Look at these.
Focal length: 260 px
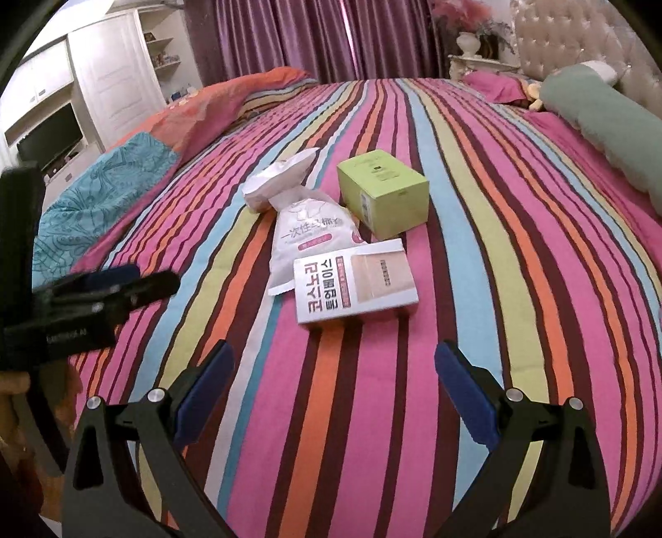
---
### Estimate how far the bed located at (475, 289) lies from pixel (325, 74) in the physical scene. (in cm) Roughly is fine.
265

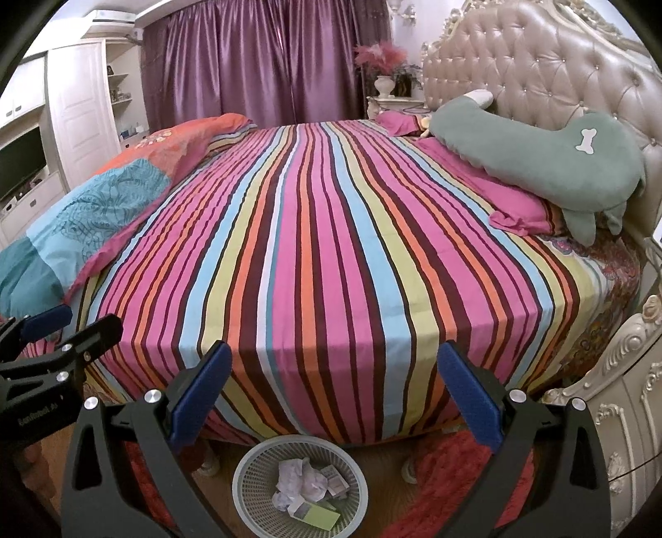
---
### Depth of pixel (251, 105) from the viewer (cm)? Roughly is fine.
210

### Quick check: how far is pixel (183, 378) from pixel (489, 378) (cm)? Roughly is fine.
11

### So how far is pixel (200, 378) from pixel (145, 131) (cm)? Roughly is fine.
353

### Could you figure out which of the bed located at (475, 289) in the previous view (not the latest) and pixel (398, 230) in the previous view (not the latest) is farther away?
pixel (398, 230) in the previous view (not the latest)

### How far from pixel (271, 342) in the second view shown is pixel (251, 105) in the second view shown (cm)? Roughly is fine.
266

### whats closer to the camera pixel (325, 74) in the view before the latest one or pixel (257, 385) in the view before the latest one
pixel (257, 385) in the view before the latest one

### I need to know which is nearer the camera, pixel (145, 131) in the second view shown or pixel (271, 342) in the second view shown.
pixel (271, 342) in the second view shown

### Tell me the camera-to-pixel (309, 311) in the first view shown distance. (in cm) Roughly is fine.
16

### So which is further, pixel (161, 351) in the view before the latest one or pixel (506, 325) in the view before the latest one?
pixel (161, 351) in the view before the latest one

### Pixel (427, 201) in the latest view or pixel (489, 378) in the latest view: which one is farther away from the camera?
pixel (427, 201) in the latest view

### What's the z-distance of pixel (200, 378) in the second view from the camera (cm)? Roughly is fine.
8

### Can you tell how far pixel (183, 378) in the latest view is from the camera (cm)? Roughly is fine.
8

